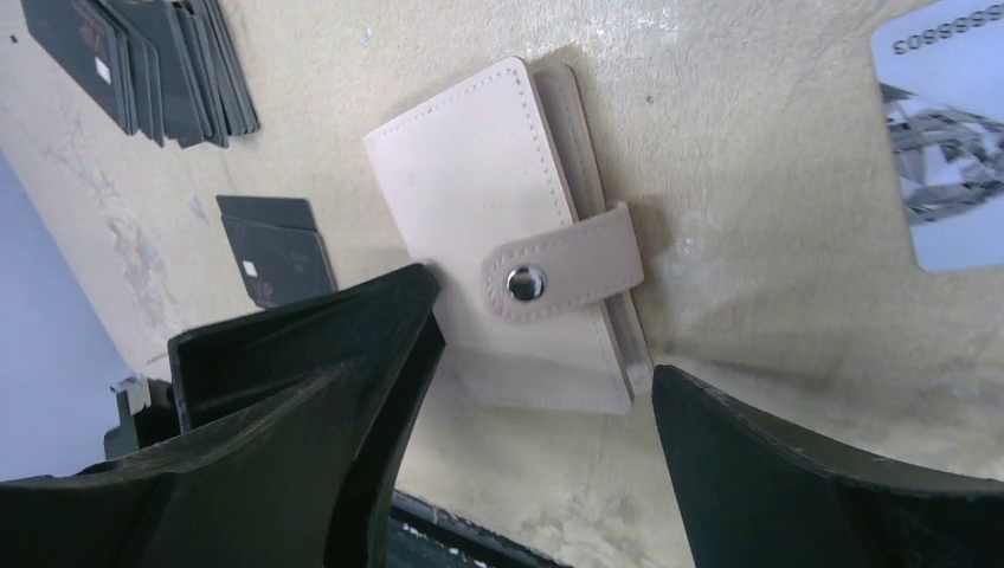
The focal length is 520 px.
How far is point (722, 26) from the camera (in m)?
0.115
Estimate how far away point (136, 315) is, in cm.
46.3
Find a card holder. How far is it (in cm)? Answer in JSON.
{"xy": [482, 160], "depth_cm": 14.6}
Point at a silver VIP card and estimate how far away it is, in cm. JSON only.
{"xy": [939, 46], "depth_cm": 9.6}
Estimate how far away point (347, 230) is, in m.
0.227
